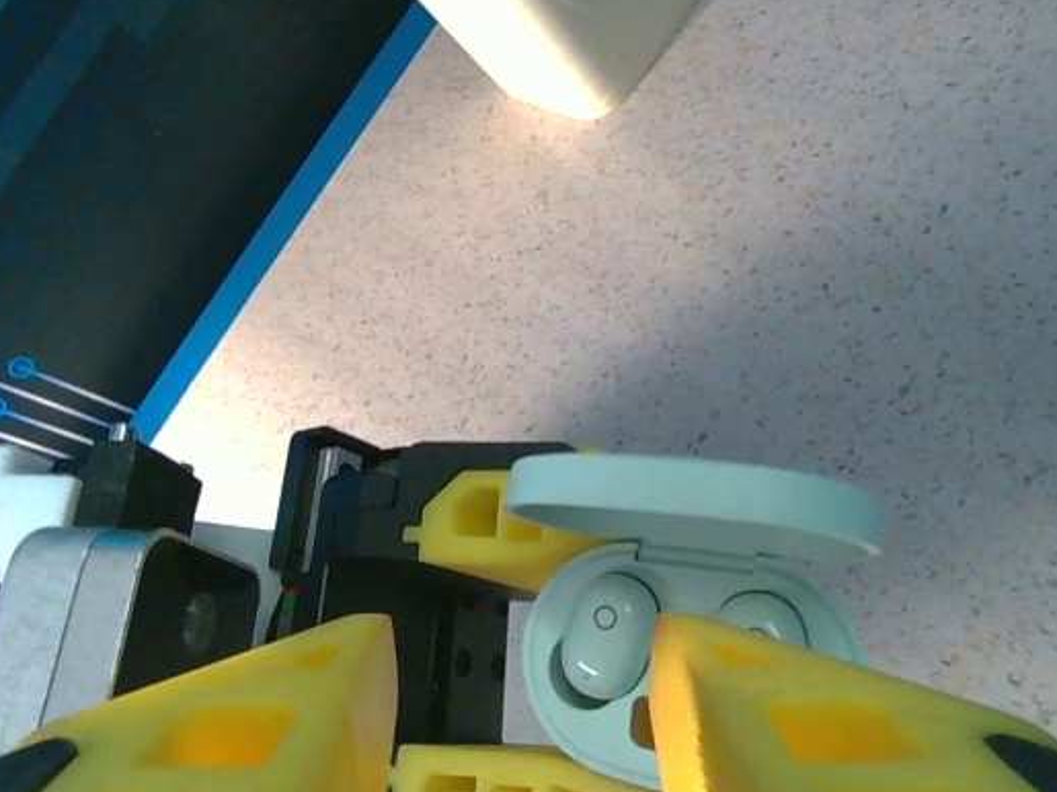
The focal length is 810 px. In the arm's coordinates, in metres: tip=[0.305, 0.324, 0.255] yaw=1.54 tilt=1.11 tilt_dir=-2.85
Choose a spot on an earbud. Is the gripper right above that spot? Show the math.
Earbud: at (610, 630)
Going straight down, the gripper lands at: (914, 780)
Error right in the image ≈ -0.012 m
Error up in the image ≈ 0.015 m
Image right, in the arm's axes = (cos(yaw), sin(yaw)) = (cos(1.54), sin(1.54)) = (0.031, 1.000)
Image up, in the arm's axes = (-sin(yaw), cos(yaw)) = (-1.000, 0.031)
Move = error right × image right + error up × image up = -0.012 × (0.031, 1.000) + 0.015 × (-1.000, 0.031) = (-0.015, -0.012) m
Target = tip + move = (0.305, 0.324) + (-0.015, -0.012) = (0.290, 0.312) m
Length of the move = √((-0.015)² + (-0.012)²) = 0.019 m
Lined up (within 0.02 m)? 0.019 < 0.02, so yes
